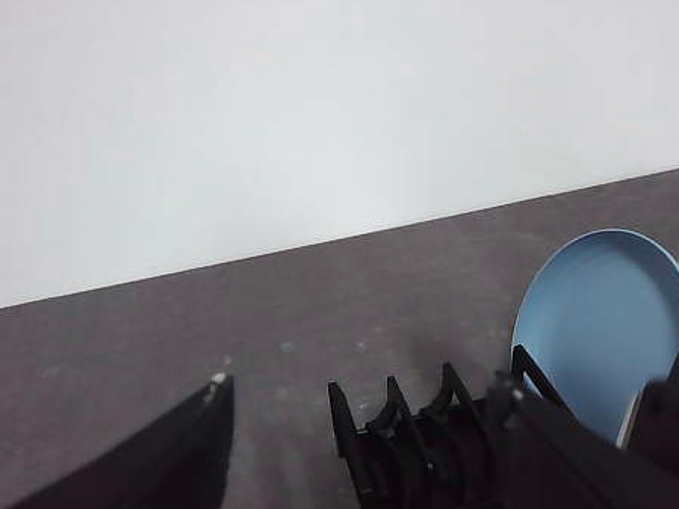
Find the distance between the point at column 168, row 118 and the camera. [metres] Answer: approx. 0.808 m
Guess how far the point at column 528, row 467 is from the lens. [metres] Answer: approx. 0.109 m
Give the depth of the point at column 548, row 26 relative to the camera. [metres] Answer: approx. 0.849 m
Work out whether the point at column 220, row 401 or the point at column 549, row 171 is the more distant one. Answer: the point at column 549, row 171
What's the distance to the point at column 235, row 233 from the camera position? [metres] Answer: approx. 0.897 m
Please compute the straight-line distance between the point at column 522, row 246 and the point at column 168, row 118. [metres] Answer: approx. 0.458 m
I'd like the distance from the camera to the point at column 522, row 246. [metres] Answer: approx. 0.862 m
